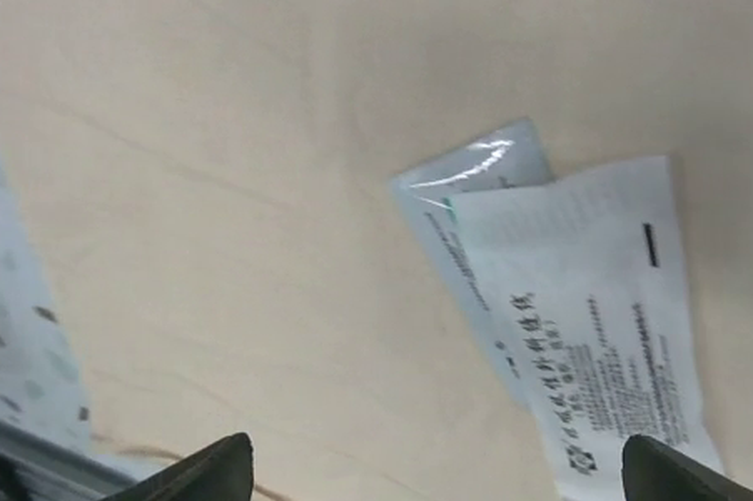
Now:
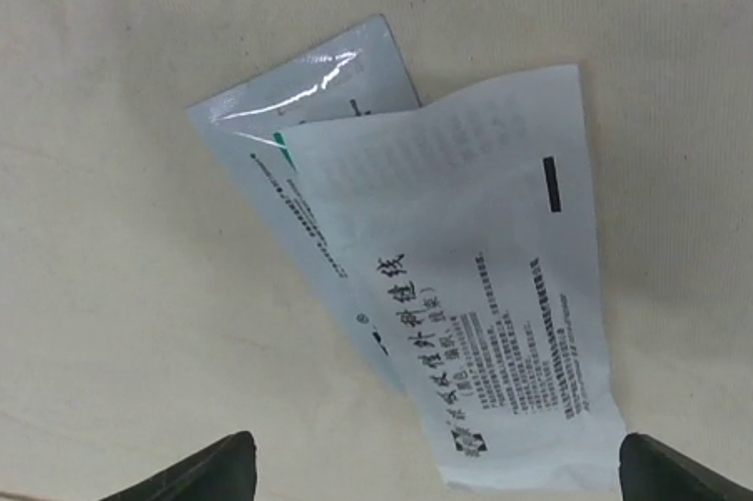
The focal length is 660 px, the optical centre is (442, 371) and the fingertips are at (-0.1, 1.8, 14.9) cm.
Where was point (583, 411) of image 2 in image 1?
[682, 442]
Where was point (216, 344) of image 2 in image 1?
[386, 358]
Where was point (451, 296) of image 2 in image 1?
[569, 330]
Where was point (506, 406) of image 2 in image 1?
[613, 430]
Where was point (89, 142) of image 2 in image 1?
[317, 201]
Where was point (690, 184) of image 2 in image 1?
out of view
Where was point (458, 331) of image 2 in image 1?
[573, 359]
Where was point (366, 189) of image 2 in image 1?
[507, 242]
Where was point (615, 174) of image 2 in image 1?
[702, 239]
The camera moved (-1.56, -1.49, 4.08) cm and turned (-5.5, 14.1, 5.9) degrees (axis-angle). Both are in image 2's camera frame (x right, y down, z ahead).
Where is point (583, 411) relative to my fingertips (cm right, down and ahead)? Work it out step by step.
Match in image 1: (682, 442)
Lens distortion: small
Without the rotation = (682, 442) rotated by (5.5, -14.1, -5.9) degrees = (512, 361)
Parallax in x = 512 - 583 = -71 px
Pixels from centre = 512 - 442 = 70 px
Depth = (focal length × move right - pixels from centre × move ahead) / parallax = (660 × (-1.56) - 70 × 4.08) / (-71) = (-1029.6 - 285.6) / (-71) = -1315.2 / (-71) = 18.5 cm
Right of the camera = (x - centre x) × depth / focal length = (583 - 442) × 18.5 / 660 = 4.0 cm
Down from the camera = (y - centre y) × depth / focal length = (411 - 371) × 18.5 / 660 = 1.1 cm
From the fingertips = (right, down, depth) - fingertips = (4.0, 1.1, 18.5) - (-0.1, 1.8, 14.9) = (4.1, -0.7, 3.6) cm
Would closing now pinch that exact spot? no
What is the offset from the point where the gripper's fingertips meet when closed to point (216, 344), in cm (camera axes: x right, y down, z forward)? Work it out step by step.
Match in image 1: (386, 358)
Lens distortion: small
Without the rotation = (386, 358) rotated by (5.5, -14.1, -5.9) degrees = (210, 307)
Parallax in y = 307 - 344 = -37 px
Pixels from centre = 307 - 371 = -64 px
Depth = (focal length × move down - pixels from centre × move ahead) / parallax = (660 × (-1.49) - (-64) × 4.08) / (-37) = (-983.4 - (-261.12)) / (-37) = -722.28 / (-37) = 19.5 cm
Right of the camera = (x - centre x) × depth / focal length = (216 - 442) × 19.5 / 660 = -6.7 cm
Down from the camera = (y - centre y) × depth / focal length = (344 - 371) × 19.5 / 660 = -0.8 cm
From the fingertips = (right, down, depth) - fingertips = (-6.7, -0.8, 19.5) - (-0.1, 1.8, 14.9) = (-6.6, -2.6, 4.6) cm
Would closing now pinch that exact spot? no
